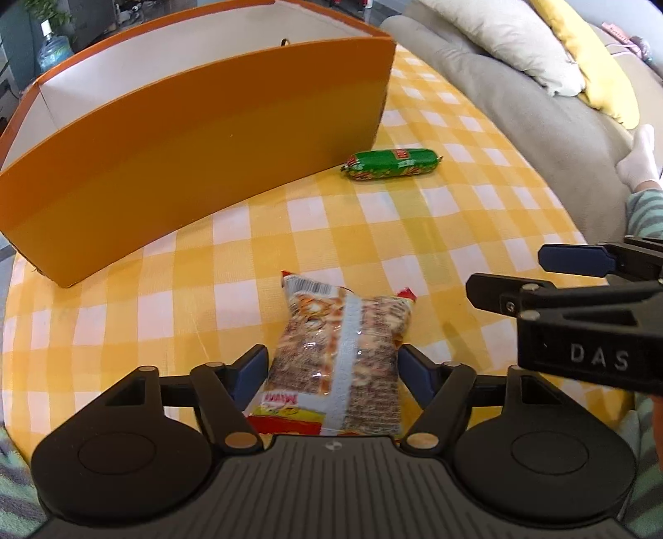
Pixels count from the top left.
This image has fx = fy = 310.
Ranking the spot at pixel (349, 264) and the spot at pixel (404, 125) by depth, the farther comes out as the spot at pixel (404, 125).
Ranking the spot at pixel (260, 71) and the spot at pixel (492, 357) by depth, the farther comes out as the spot at pixel (492, 357).
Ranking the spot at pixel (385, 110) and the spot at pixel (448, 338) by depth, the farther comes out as the spot at pixel (385, 110).
